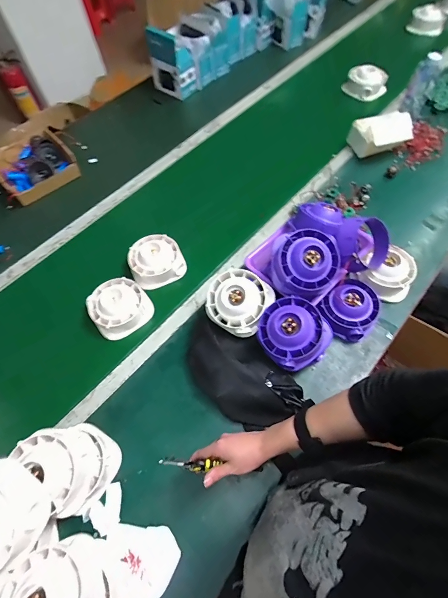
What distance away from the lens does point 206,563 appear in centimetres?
54.5

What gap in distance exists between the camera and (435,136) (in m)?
1.010

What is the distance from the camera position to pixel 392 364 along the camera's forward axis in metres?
1.363

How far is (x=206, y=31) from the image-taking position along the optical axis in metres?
1.089

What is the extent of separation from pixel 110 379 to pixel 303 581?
0.535m

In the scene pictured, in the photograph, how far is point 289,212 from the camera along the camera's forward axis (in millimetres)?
911

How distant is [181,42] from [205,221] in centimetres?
60.2

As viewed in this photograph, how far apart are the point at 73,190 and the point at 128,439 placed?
90.3 centimetres

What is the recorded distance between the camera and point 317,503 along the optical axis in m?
0.328

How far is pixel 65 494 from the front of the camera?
1.720 ft

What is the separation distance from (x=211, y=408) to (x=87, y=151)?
988 mm

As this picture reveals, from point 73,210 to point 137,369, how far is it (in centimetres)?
75.7

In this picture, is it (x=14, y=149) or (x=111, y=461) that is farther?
(x=14, y=149)

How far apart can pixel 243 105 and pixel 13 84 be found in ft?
5.725

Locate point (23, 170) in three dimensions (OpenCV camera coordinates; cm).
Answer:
(-61.4, -39.4, 97.0)

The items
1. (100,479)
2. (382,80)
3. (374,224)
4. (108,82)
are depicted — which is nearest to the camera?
(100,479)

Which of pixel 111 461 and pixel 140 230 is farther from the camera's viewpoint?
pixel 140 230

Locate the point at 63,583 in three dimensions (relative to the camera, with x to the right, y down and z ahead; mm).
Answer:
(-229, 405, 453)

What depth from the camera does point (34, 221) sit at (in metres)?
1.122

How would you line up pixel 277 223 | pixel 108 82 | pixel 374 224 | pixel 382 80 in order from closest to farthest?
pixel 374 224 → pixel 277 223 → pixel 382 80 → pixel 108 82

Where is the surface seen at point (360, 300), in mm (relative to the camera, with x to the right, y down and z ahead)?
(300, 3, 697)

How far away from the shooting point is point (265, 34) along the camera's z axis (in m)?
1.275

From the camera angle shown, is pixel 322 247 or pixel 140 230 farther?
pixel 140 230
